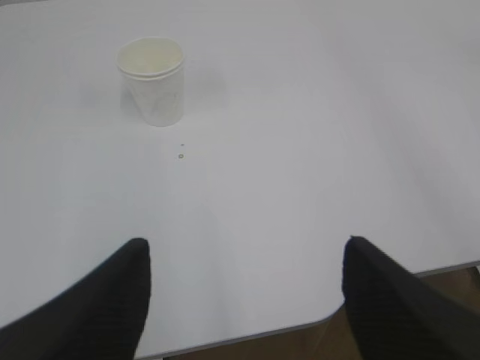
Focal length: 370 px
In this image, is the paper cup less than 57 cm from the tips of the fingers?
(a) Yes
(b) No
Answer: (a)
